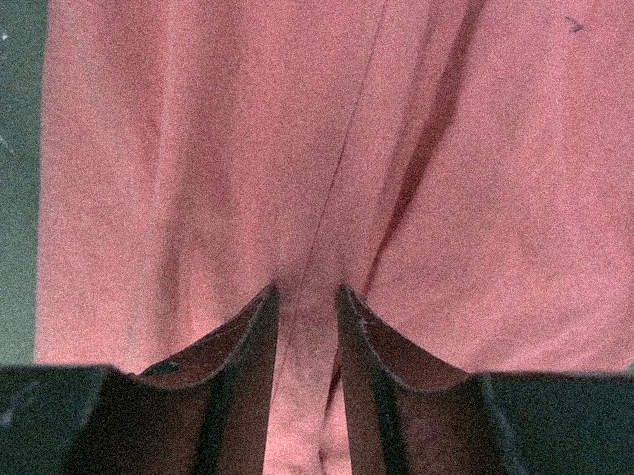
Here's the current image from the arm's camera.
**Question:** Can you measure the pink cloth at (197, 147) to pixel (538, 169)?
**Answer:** Close to 0.113 m.

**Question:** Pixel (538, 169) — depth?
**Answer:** Somewhere near 0.127 m.

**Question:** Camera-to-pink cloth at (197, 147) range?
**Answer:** 0.129 m.

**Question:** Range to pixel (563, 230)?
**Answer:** The depth is 0.137 m.

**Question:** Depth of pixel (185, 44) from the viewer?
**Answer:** The camera is 0.115 m from pixel (185, 44).

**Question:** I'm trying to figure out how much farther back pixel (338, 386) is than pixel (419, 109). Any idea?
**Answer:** 0.035 m more distance.

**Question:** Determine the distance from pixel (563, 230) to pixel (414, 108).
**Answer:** My estimate is 0.069 m.

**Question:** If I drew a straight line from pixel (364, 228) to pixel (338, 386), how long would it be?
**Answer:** Close to 0.070 m.

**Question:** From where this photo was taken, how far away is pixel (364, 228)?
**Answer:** It's about 0.139 m away.

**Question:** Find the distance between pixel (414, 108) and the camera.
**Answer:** I'd estimate 0.127 m.

